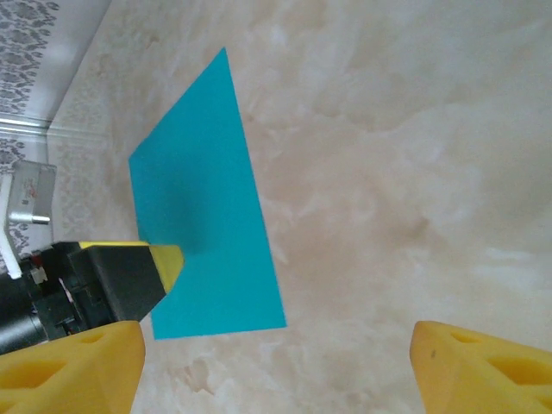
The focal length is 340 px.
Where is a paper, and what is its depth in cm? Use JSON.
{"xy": [196, 200], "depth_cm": 27.4}
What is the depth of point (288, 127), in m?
0.198
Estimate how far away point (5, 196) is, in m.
0.215
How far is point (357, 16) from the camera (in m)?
0.163
